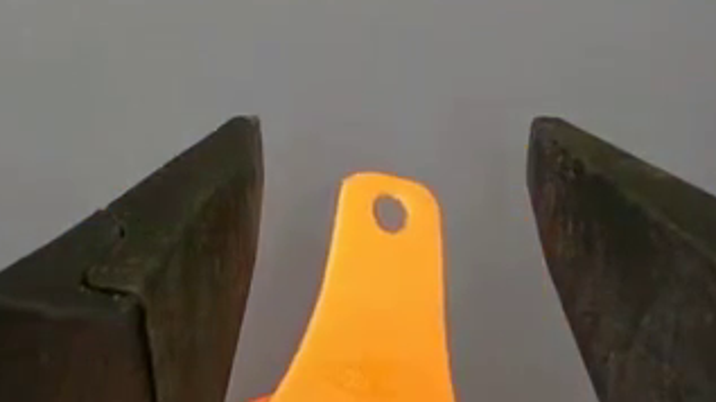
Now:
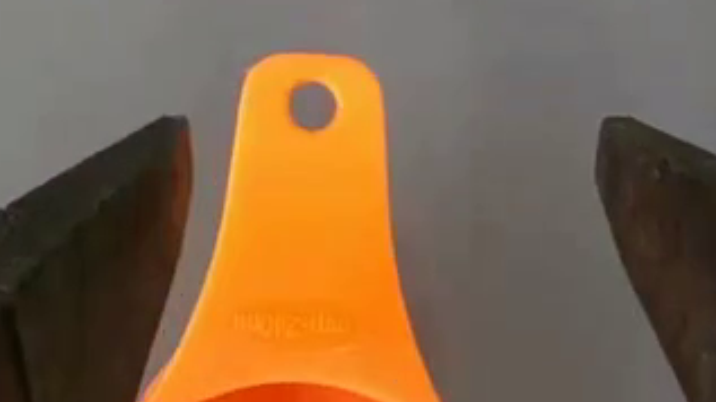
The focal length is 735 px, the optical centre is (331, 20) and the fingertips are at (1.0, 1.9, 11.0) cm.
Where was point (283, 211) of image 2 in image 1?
[367, 292]
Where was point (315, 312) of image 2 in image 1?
[384, 370]
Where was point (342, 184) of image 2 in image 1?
[409, 275]
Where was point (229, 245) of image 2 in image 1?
[324, 315]
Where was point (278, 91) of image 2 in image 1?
[366, 199]
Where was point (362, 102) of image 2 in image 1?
[425, 216]
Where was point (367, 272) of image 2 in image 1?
[424, 342]
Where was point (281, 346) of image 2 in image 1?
[357, 395]
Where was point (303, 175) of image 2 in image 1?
[382, 265]
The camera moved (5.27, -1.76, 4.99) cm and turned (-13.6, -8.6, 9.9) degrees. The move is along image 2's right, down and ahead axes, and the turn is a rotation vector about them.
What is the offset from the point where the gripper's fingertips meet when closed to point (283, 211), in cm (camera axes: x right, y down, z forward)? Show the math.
In image 1: (367, 292)
Lens distortion: small
Corrected for the turn = (367, 292) rotated by (13.6, 8.6, -9.9) degrees = (504, 92)
Disparity in x = 504 − 283 = 221 px
Pixels from centre = 504 − 331 = 173 px
Depth = (focal length × move right − pixels from centre × move ahead) / disparity = (735 × 5.27 − 173 × 4.99) / 221 = (3873.45 − 863.27) / 221 = 3010.18 / 221 = 13.6 cm
Right of the camera = (x − centre x) × depth / focal length = (283 − 331) × 13.6 / 735 = -0.9 cm
Down from the camera = (y − centre y) × depth / focal length = (211 − 20) × 13.6 / 735 = 3.5 cm
Offset = (right, down, depth) − fingertips = (-0.9, 3.5, 13.6) − (1.0, 1.9, 11.0) = (-1.9, 1.6, 2.6) cm
Would closing now pinch that exact spot? no
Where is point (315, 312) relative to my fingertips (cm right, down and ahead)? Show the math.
In image 1: (384, 370)
Lens distortion: small
Corrected for the turn = (384, 370) rotated by (13.6, 8.6, -9.9) degrees = (531, 159)
Disparity in x = 531 − 315 = 216 px
Pixels from centre = 531 − 331 = 200 px
Depth = (focal length × move right − pixels from centre × move ahead) / disparity = (735 × 5.27 − 200 × 4.99) / 216 = (3873.45 − 998) / 216 = 2875.45 / 216 = 13.3 cm
Right of the camera = (x − centre x) × depth / focal length = (315 − 331) × 13.3 / 735 = -0.3 cm
Down from the camera = (y − centre y) × depth / focal length = (312 − 20) × 13.3 / 735 = 5.3 cm
Offset = (right, down, depth) − fingertips = (-0.3, 5.3, 13.3) − (1.0, 1.9, 11.0) = (-1.3, 3.4, 2.3) cm
Would closing now pinch that exact spot? no
